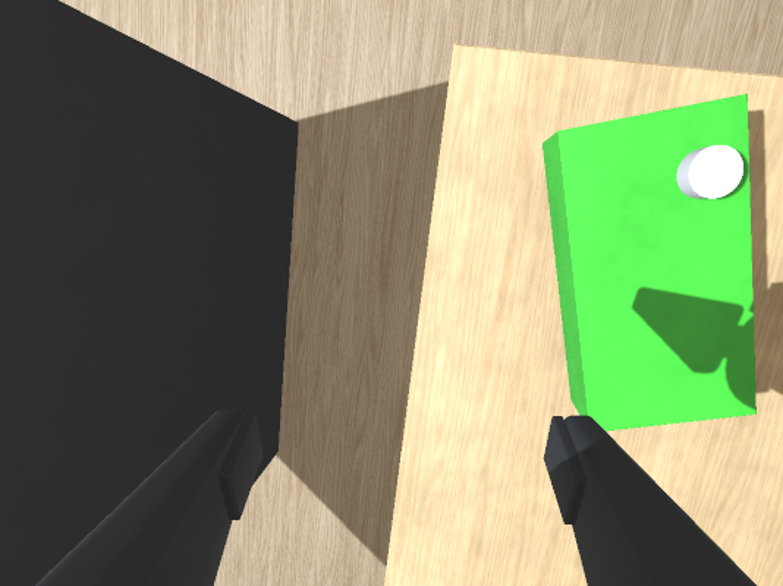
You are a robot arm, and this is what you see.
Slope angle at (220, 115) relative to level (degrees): 90
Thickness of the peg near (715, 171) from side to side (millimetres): 32
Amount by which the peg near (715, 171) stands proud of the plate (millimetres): 18
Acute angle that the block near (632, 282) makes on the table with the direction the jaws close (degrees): 79
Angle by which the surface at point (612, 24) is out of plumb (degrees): 90
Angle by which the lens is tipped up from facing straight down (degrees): 12
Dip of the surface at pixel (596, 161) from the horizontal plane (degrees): 0
